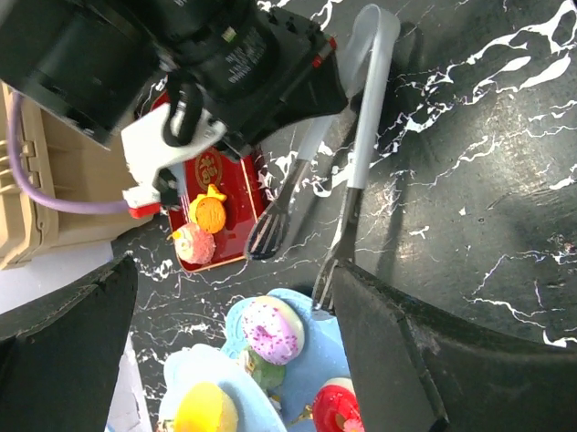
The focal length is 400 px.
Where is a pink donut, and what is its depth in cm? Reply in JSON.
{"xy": [271, 324], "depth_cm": 37.7}
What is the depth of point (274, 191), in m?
0.417
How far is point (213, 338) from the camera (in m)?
0.521
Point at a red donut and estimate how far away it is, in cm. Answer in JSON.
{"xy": [336, 406], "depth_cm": 33.9}
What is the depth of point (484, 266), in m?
0.271
